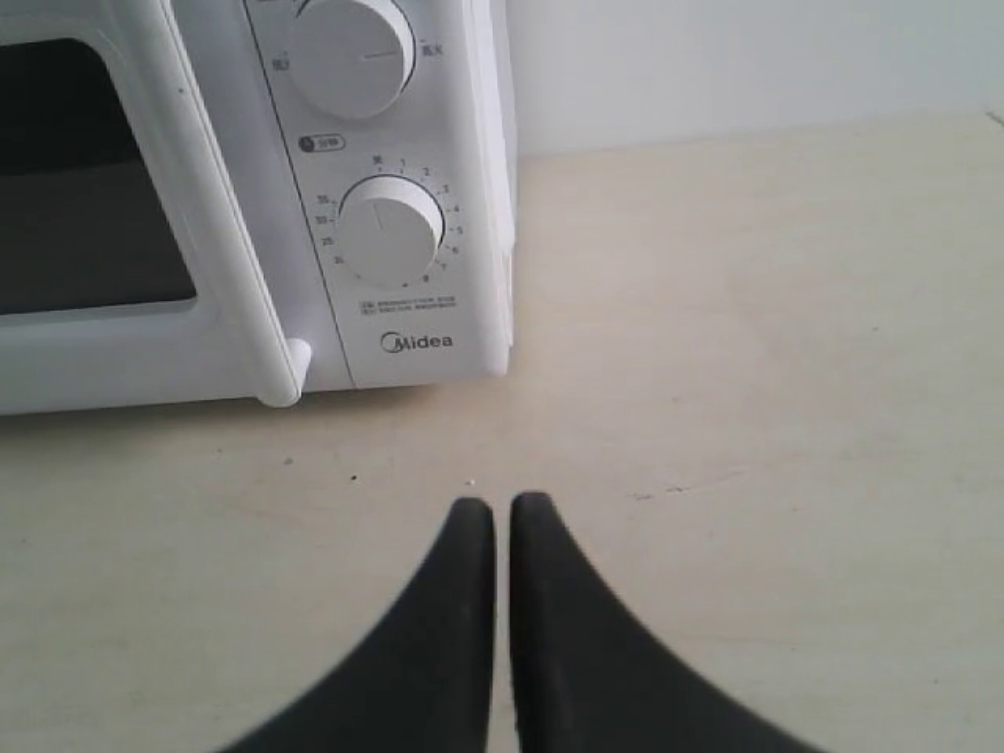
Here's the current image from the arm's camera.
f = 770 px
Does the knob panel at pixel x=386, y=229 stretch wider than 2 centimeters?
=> yes
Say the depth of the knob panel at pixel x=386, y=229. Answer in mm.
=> Maybe 328 millimeters.
